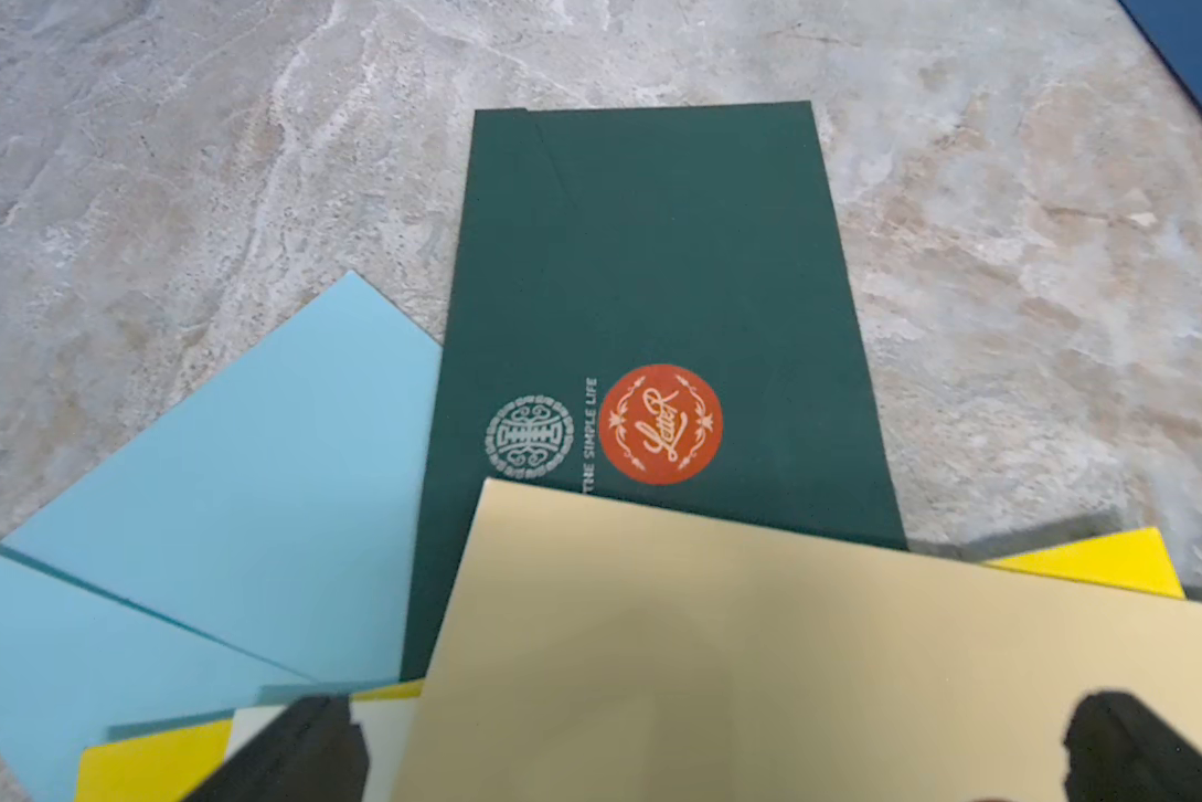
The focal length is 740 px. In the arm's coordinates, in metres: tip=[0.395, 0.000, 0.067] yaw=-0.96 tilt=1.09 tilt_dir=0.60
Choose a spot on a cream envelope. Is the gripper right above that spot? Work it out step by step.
Cream envelope: at (721, 713)
Spot straight below the gripper: (706, 772)
Offset right in the picture ≈ 0.003 m
Offset up in the picture ≈ 0.009 m
Picture right, in the arm's axes = (cos(yaw), sin(yaw)) = (cos(-0.96), sin(-0.96)) = (0.574, -0.819)
Picture up, in the arm's axes = (-sin(yaw), cos(yaw)) = (0.819, 0.574)
Move = offset right × picture right + offset up × picture up = 0.003 × (0.574, -0.819) + 0.009 × (0.819, 0.574) = (0.009, 0.003) m
New position = tip + move = (0.395, 0.000) + (0.009, 0.003) = (0.404, 0.003) m
Length of the move = √(0.009² + 0.003²) = 0.009 m
Lined up (within 0.02 m)? 0.009 < 0.02, so yes
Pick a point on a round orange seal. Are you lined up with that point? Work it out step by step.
Round orange seal: at (662, 428)
Spot straight below the gripper: (706, 772)
Offset right in the picture ≈ -0.011 m
Offset up in the picture ≈ 0.068 m
Picture right, in the arm's axes = (cos(yaw), sin(yaw)) = (cos(-0.96), sin(-0.96)) = (0.574, -0.819)
Picture up, in the arm's axes = (-sin(yaw), cos(yaw)) = (0.819, 0.574)
Move = offset right × picture right + offset up × picture up = -0.011 × (0.574, -0.819) + 0.068 × (0.819, 0.574) = (0.049, 0.048) m
New position = tip + move = (0.395, 0.000) + (0.049, 0.048) = (0.444, 0.048) m
Length of the move = √(0.049² + 0.048²) = 0.069 m
Lined up (within 0.02 m)? 0.069 ≥ 0.02, so no
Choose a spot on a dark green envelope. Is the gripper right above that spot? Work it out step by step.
Dark green envelope: at (648, 224)
Spot straight below the gripper: (706, 772)
Offset right in the picture ≈ -0.018 m
Offset up in the picture ≈ 0.128 m
Picture right, in the arm's axes = (cos(yaw), sin(yaw)) = (cos(-0.96), sin(-0.96)) = (0.574, -0.819)
Picture up, in the arm's axes = (-sin(yaw), cos(yaw)) = (0.819, 0.574)
Move = offset right × picture right + offset up × picture up = -0.018 × (0.574, -0.819) + 0.128 × (0.819, 0.574) = (0.095, 0.088) m
New position = tip + move = (0.395, 0.000) + (0.095, 0.088) = (0.490, 0.088) m
Length of the move = √(0.095² + 0.088²) = 0.129 m
Lined up (within 0.02 m)? 0.129 ≥ 0.02, so no
